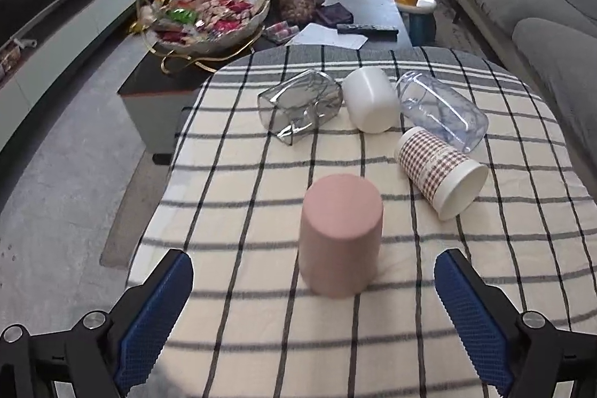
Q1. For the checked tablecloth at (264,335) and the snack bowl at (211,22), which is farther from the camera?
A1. The snack bowl.

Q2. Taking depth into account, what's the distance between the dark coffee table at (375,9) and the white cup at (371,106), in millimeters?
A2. Roughly 658 mm.

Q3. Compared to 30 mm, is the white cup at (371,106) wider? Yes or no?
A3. Yes.

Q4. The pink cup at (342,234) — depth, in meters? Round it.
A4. Roughly 0.22 m.

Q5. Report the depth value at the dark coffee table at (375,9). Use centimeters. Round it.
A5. Roughly 90 cm.

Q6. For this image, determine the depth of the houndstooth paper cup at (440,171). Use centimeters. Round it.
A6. Roughly 31 cm.

